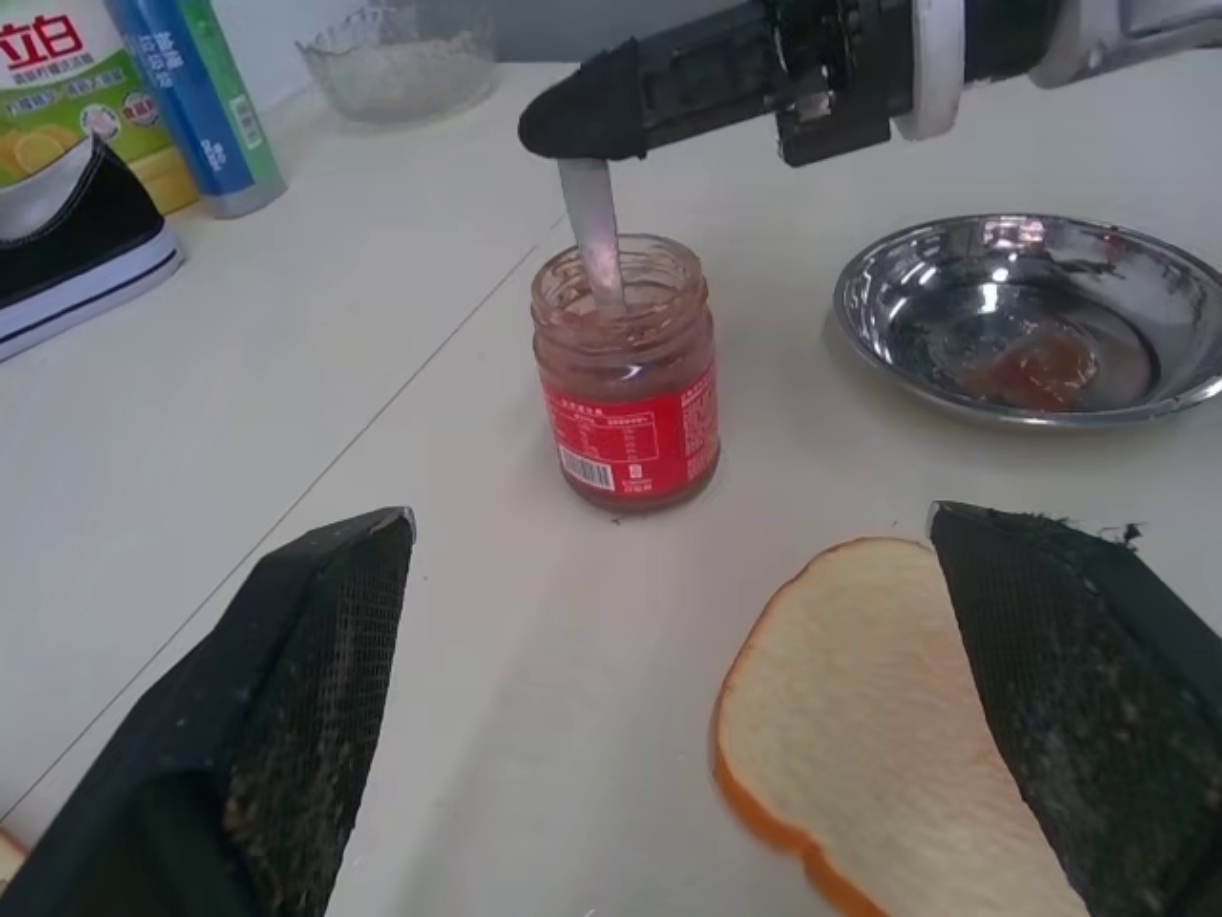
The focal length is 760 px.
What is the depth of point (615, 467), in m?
0.240
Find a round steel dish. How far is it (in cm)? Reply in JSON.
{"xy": [1148, 316], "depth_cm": 28.1}
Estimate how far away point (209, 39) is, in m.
0.457
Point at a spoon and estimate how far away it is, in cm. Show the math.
Position in the image: (594, 224)
Edges: (582, 159), (606, 302)
Apparent size = √((606 − 582)² + (302 − 159)²) = 145 px
Actual size ≈ 4.0 cm
Depth = focal length × actual size / apparent size = 760 × 4.0 / 145 = 21.0 cm
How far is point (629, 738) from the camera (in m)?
0.202
